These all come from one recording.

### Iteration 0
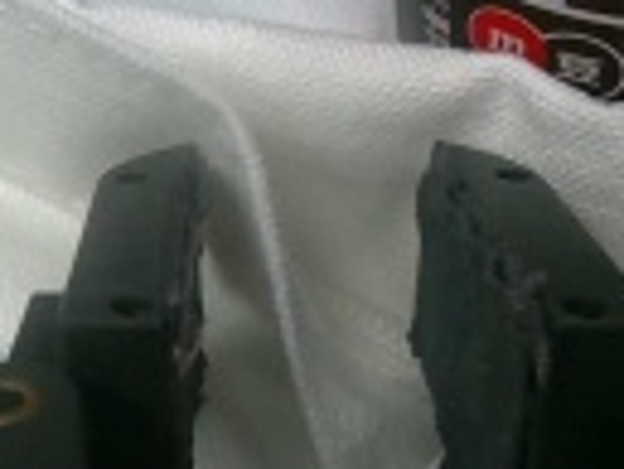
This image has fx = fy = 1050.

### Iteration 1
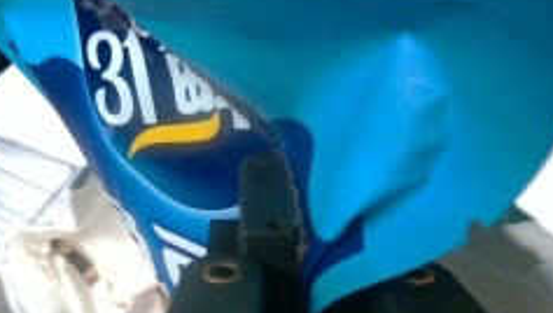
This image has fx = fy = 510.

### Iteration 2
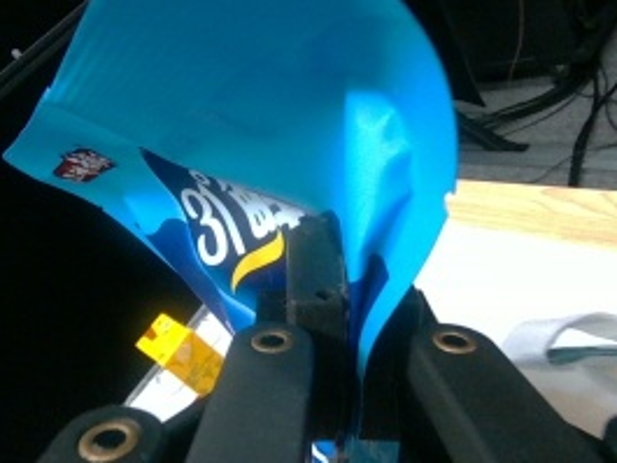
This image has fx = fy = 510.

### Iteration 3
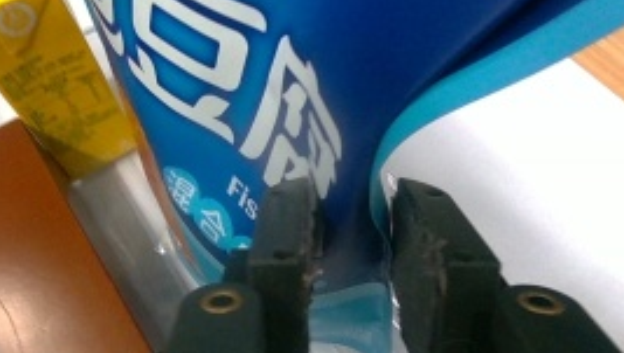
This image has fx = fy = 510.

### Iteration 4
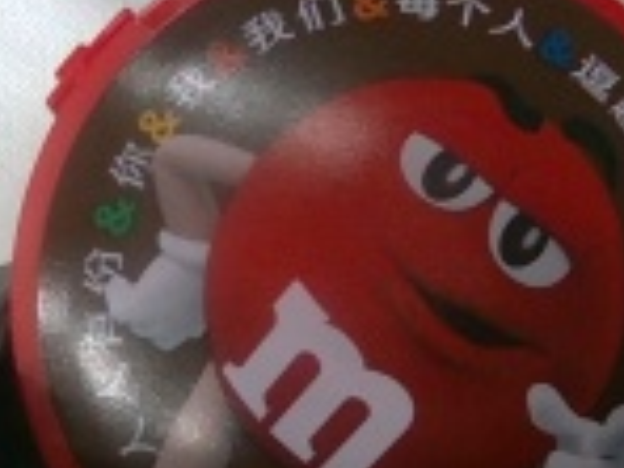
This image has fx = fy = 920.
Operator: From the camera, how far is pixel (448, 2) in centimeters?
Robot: Approximately 8.4 cm
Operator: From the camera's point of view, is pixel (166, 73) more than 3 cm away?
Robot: Yep
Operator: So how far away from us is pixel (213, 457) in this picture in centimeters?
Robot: Approximately 8.0 cm
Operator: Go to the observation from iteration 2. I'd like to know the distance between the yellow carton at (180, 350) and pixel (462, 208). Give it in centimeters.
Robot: Approximately 33.8 cm
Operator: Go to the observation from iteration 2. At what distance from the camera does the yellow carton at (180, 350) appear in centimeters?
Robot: Approximately 44.6 cm
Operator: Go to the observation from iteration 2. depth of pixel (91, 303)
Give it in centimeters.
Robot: Approximately 124.0 cm
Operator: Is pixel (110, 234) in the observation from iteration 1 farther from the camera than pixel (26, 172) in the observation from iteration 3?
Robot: Yep
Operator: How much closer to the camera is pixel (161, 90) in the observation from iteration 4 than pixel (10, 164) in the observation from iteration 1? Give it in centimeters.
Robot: 38.7 cm
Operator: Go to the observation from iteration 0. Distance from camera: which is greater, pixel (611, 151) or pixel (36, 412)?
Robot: Pixel (611, 151)
